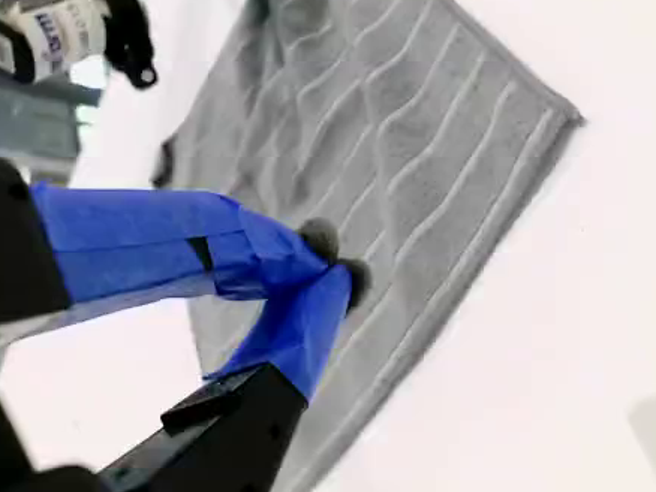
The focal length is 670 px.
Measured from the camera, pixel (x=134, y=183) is 53 centimetres away.
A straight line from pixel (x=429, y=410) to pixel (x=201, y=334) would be 19 centimetres long.
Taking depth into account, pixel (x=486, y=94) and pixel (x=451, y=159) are 3 centimetres apart.
